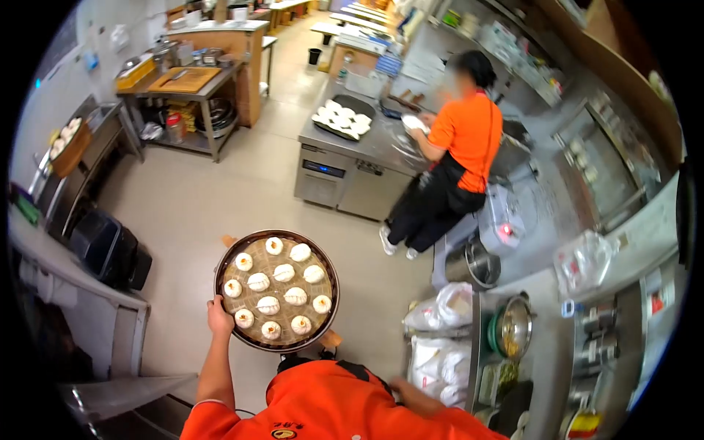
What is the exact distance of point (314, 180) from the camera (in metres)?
1.458

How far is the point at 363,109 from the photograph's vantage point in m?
1.358

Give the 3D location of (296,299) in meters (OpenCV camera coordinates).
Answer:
(-0.175, 0.279, 0.689)

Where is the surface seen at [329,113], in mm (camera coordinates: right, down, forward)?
(-125, -600, 1259)

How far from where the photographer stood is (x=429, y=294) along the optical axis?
1.719 meters

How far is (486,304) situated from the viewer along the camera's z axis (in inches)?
42.76

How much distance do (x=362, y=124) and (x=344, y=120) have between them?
0.109 meters

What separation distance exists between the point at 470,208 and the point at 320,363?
3.398 ft

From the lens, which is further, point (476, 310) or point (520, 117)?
point (520, 117)

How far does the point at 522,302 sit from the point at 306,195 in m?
1.546

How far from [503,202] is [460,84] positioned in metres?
0.834

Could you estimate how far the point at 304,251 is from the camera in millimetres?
775

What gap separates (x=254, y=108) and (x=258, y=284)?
6.428 feet

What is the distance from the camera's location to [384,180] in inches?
54.17

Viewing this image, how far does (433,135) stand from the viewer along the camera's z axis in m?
0.960

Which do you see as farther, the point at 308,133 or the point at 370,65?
the point at 370,65

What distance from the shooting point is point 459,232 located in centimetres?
165.2

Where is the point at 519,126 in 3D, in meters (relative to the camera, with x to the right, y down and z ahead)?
(1.466, -0.750, 1.440)

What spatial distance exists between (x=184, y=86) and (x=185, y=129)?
59.1 centimetres

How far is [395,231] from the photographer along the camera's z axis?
1708mm

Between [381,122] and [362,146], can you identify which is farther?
[381,122]

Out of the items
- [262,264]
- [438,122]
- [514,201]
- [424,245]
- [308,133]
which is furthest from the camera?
[424,245]

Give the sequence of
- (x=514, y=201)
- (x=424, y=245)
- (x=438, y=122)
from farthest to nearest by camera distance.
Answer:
(x=424, y=245) > (x=514, y=201) > (x=438, y=122)
